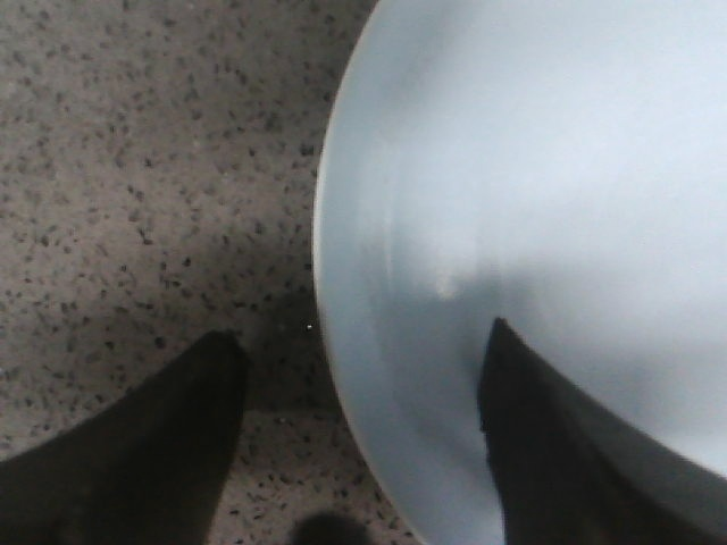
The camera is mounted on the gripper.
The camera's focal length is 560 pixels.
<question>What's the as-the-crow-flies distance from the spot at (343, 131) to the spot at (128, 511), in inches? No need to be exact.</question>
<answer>Roughly 3 in in a straight line.</answer>
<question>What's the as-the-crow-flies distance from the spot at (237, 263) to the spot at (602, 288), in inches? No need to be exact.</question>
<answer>Roughly 3 in in a straight line.</answer>
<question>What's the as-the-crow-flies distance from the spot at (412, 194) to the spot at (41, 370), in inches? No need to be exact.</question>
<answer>Roughly 4 in in a straight line.</answer>
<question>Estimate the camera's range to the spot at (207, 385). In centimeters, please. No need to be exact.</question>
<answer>It's 10 cm away.</answer>
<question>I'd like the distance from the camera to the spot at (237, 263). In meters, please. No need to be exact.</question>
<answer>0.13 m.</answer>
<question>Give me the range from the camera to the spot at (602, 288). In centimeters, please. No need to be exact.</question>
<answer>Its depth is about 13 cm.</answer>
